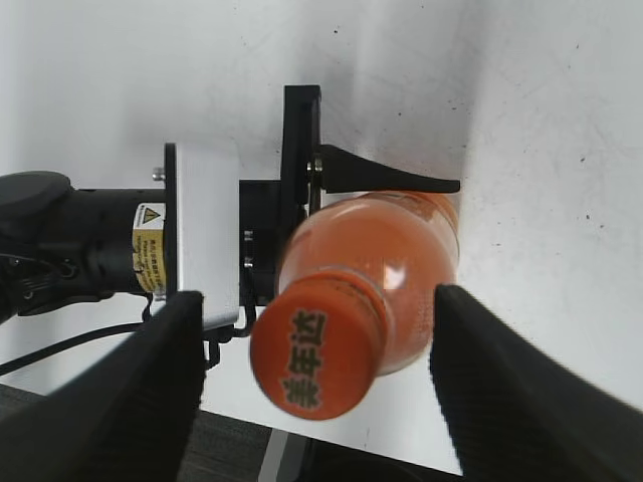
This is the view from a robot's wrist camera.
Straight-line distance, the bottle at pixel (392, 256) to the cap at pixel (317, 356)? Reply in plain English.
Roughly 4.8 cm.
Which lies at a shorter distance from the camera: the cap at pixel (317, 356) or pixel (614, 174)? Reply in plain English.
The cap at pixel (317, 356) is closer to the camera.
What distance separates pixel (573, 37) from the camera? Reply in plain English.
I'd say 29.6 cm.
which is nearer, the bottle at pixel (392, 256) or pixel (133, 184)
Reply in plain English.
Looks like the bottle at pixel (392, 256).
Which object has the greater depth, pixel (361, 390) or pixel (213, 181)? Reply in plain English.
The more distant is pixel (213, 181).
